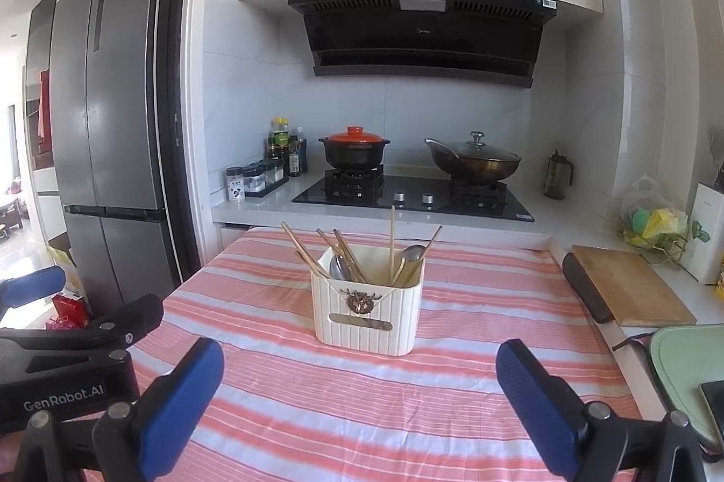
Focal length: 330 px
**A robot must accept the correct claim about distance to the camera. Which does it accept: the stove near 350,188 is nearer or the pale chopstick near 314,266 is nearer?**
the pale chopstick is nearer

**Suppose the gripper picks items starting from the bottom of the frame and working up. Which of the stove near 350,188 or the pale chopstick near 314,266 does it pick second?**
the stove

